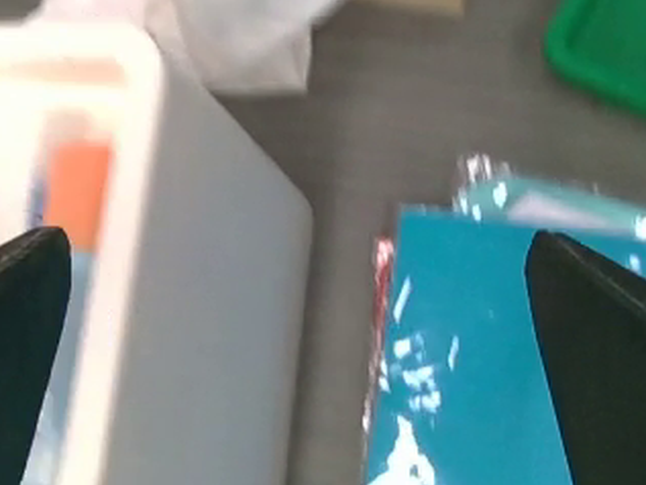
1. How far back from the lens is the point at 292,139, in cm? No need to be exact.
54cm
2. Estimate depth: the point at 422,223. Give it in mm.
485mm
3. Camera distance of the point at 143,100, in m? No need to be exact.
0.26m
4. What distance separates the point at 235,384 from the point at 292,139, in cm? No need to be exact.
21cm
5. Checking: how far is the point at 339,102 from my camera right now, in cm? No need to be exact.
54cm
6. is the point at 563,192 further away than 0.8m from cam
nope
